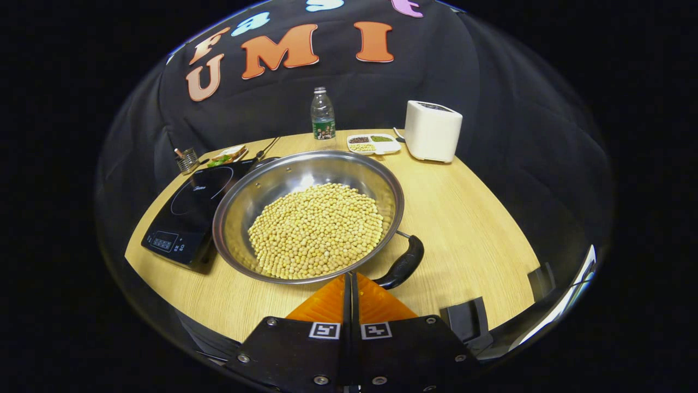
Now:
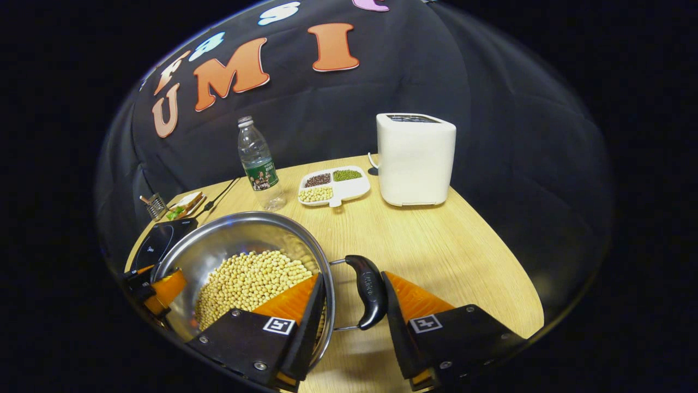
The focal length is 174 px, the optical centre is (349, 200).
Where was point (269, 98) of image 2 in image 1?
[315, 76]
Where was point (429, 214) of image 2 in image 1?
[442, 168]
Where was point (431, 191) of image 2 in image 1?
[444, 153]
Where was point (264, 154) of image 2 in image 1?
[330, 114]
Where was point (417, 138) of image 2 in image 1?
[438, 119]
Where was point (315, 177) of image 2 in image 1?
[356, 138]
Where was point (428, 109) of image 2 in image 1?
[444, 102]
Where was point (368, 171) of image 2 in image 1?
[396, 139]
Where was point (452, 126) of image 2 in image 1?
[461, 116]
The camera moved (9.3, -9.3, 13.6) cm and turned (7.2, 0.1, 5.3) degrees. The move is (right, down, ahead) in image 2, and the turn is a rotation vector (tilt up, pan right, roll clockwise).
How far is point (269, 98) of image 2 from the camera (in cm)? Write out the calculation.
Match in image 1: (315, 76)
Lens distortion: too large to triangulate
Estimated depth ≈ 46.6 cm
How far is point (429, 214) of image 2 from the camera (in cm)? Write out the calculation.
Match in image 1: (442, 168)
Lens distortion: too large to triangulate
Estimated depth ≈ 27.5 cm
